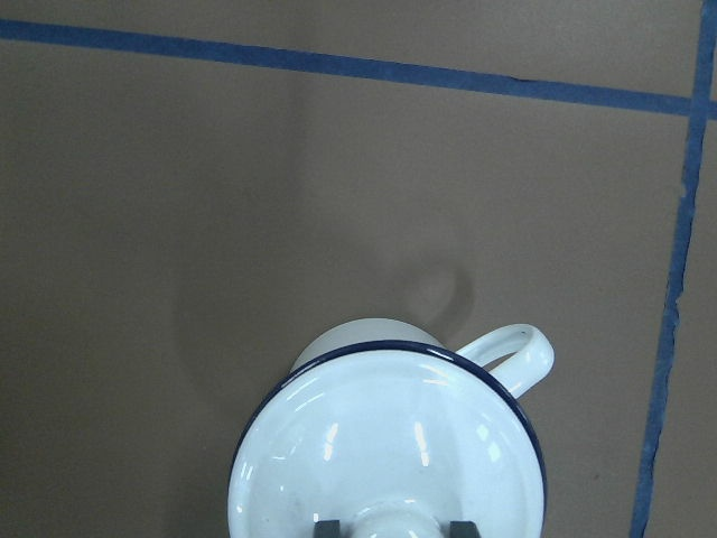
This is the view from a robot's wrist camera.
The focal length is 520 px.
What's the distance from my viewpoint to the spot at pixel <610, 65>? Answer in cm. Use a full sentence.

Measured from the camera, the spot at pixel <610, 65> is 26.7 centimeters away.

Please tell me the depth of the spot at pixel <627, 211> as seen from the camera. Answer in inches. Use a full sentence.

In this image, the depth of the spot at pixel <627, 211> is roughly 10.7 inches.

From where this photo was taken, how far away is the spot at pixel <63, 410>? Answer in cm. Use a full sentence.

The spot at pixel <63, 410> appears at a camera distance of 27.2 centimeters.

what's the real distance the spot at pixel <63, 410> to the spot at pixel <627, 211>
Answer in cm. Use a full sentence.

The estimated distance from the spot at pixel <627, 211> to the spot at pixel <63, 410> is 31.4 centimeters.

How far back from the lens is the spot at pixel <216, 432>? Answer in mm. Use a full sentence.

In this image, the depth of the spot at pixel <216, 432> is roughly 274 millimeters.

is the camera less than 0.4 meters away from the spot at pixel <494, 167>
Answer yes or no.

Yes

